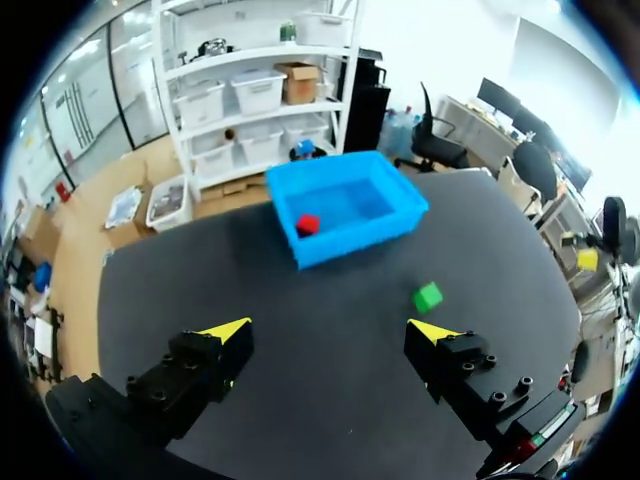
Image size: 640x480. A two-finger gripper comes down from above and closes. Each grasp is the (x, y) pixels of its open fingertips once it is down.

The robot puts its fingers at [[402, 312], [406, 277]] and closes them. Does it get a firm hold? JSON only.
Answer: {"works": false, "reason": "misses"}

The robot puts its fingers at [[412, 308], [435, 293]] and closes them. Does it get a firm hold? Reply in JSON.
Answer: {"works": true}

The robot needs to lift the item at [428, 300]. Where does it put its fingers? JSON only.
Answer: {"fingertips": [[423, 316], [424, 284]]}

